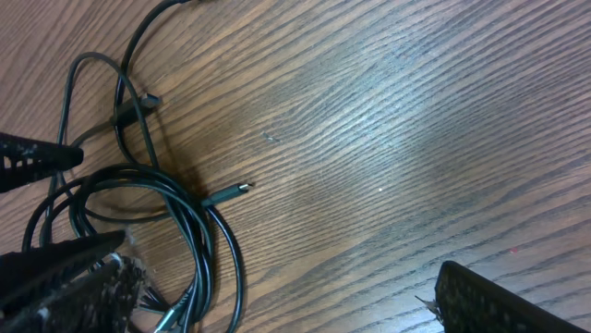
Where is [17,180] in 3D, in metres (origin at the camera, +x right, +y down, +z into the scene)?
(-0.167, 0.010, 0.180)

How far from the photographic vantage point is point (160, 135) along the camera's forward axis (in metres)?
0.236

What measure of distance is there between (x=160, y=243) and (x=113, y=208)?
2.28 inches

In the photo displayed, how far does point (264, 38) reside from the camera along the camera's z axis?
0.650 feet

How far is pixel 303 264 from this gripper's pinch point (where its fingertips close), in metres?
0.109

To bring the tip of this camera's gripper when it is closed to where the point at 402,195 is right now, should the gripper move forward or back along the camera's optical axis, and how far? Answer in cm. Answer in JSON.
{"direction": "forward", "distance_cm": 7.9}

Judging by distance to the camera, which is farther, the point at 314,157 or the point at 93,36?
the point at 93,36

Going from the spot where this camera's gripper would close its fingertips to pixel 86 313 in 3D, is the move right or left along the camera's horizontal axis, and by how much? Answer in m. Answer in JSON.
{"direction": "left", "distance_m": 0.047}

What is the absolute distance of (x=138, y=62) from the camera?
23.9cm

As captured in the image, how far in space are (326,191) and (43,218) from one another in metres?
0.289

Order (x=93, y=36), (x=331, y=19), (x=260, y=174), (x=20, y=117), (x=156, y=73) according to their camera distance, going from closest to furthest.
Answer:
(x=331, y=19), (x=260, y=174), (x=156, y=73), (x=93, y=36), (x=20, y=117)

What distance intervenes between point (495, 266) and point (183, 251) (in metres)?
0.209

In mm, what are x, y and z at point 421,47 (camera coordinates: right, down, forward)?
(71, -65, 165)

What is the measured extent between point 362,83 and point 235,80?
0.285ft

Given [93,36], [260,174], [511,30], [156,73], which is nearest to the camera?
[511,30]

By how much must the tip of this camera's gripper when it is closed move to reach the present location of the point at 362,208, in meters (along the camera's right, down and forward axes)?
(0.042, -0.008, 0.088)

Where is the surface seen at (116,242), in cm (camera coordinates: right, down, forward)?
(-10.1, 4.5, 17.1)

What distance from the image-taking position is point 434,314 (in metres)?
0.172

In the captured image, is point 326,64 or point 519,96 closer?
point 519,96

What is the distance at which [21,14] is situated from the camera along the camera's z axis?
0.946 ft

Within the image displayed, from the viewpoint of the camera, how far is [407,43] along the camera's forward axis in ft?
0.548

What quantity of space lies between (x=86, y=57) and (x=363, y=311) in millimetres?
299

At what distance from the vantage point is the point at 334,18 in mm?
181

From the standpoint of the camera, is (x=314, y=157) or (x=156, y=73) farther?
(x=156, y=73)

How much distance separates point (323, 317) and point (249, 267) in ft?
0.198

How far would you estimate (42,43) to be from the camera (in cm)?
28.0

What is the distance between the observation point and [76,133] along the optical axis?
272 millimetres
